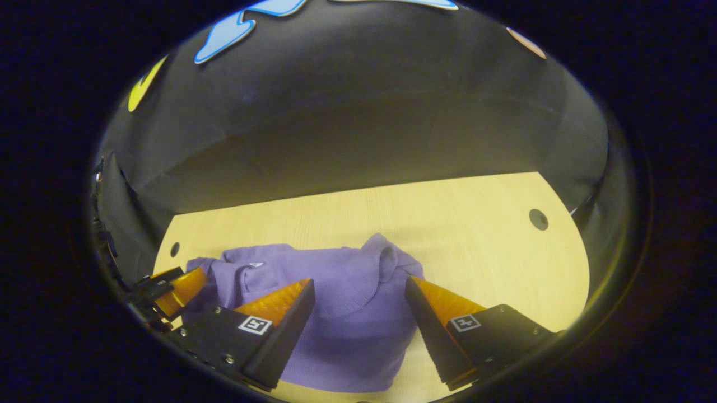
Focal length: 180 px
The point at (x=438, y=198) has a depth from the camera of 31.6 cm.
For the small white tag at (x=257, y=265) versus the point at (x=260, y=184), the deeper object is the point at (x=260, y=184).
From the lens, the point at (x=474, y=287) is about 18.8 cm away.
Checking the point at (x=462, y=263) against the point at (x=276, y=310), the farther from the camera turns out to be the point at (x=462, y=263).
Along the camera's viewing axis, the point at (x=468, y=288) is 19.0 cm out.
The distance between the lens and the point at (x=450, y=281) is 20.4 cm.
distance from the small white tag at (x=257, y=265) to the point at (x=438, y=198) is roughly 34.5 cm
